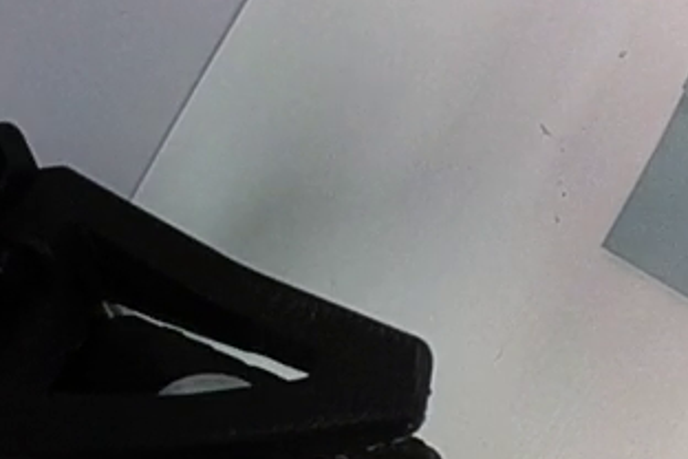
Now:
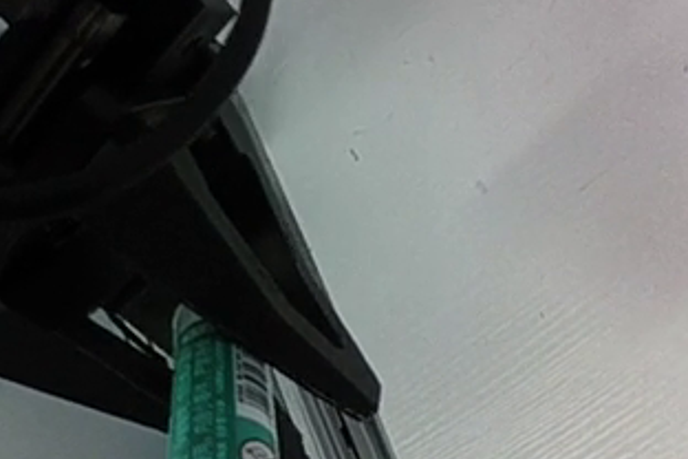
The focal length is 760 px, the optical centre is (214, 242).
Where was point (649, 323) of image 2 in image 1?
[592, 450]
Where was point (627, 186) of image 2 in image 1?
[536, 339]
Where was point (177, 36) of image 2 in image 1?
moved
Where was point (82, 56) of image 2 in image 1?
moved
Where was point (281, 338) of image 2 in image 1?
moved
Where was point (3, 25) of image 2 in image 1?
moved
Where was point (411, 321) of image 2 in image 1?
out of view
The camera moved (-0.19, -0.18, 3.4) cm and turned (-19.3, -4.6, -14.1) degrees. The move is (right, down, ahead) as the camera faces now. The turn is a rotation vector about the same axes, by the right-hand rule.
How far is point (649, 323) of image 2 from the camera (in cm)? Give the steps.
In image 1: (592, 450)
Lens distortion: too large to triangulate
Depth by eye: about 30.0 cm
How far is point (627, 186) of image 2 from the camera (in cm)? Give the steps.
In image 1: (536, 339)
Lens distortion: too large to triangulate
Depth by eye: about 32.2 cm
